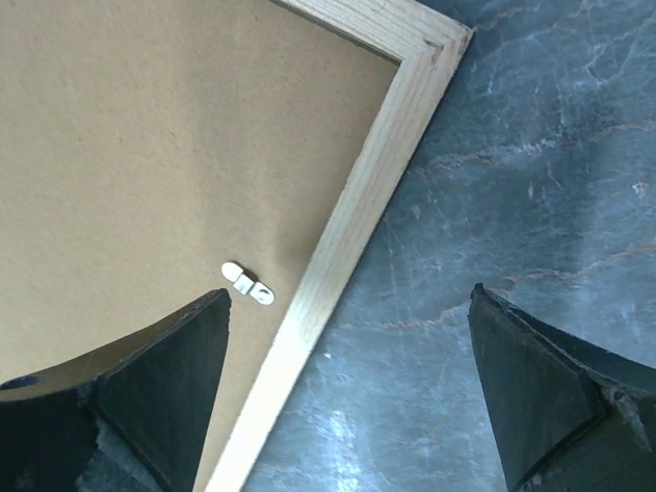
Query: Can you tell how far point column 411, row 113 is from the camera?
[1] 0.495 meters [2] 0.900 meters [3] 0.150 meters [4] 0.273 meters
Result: 3
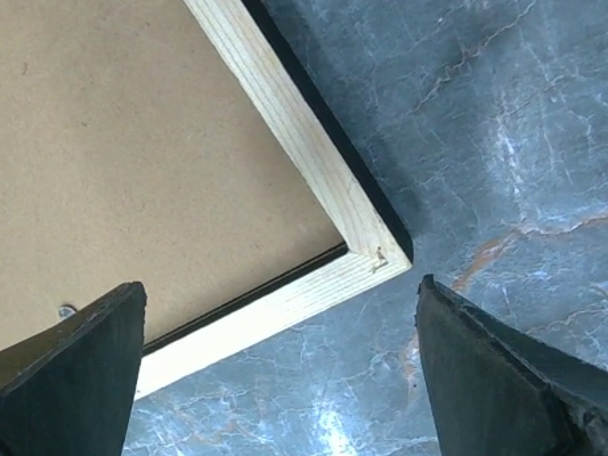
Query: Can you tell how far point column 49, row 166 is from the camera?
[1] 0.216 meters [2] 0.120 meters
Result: 1
